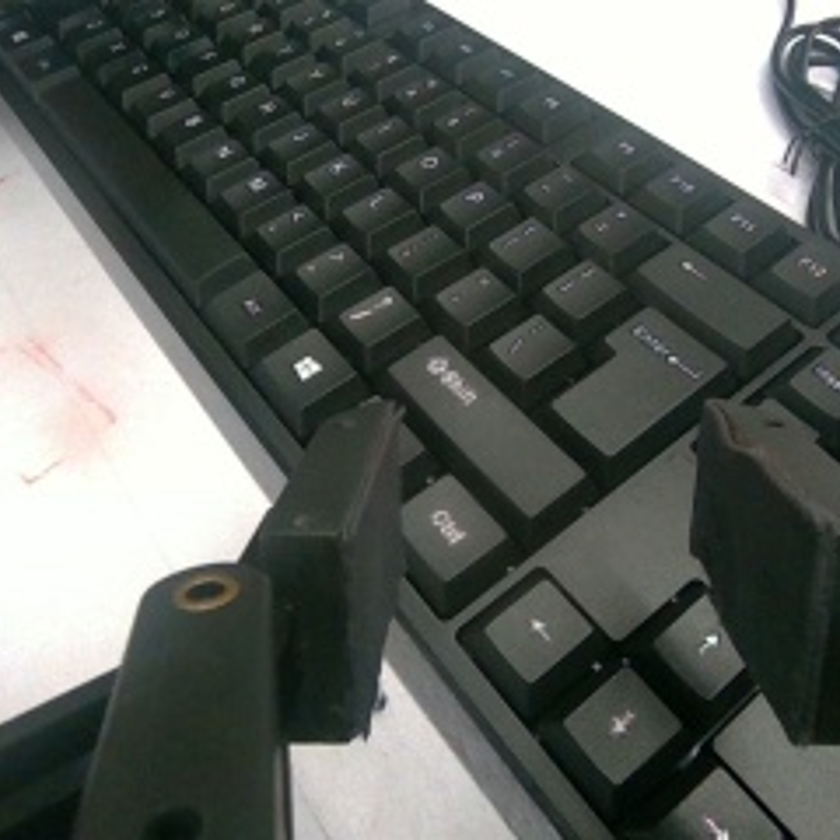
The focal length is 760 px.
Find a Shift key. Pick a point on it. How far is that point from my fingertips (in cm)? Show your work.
Where the fingertips would meet: at (542, 463), depth: about 11.2 cm
Shift key: at (512, 463), depth: about 14.2 cm
Forward = object depth - fingertip depth = 14.2 - 11.2 = 3.0 cm
Right of the fingertips: about -0.3 cm
Down from the fingertips: about 0.2 cm
Straight-line distance = sqrt(forward^2 + right^2 + down^2) = sqrt(3.0^2 + (-0.3)^2 + 0.2^2) = 3.0 cm
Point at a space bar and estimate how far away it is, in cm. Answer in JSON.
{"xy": [190, 246], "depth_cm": 18.4}
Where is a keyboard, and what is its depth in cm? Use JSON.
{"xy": [404, 229], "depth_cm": 18.2}
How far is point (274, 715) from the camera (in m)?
0.055
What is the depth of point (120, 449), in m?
0.172
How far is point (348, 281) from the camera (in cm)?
17.1
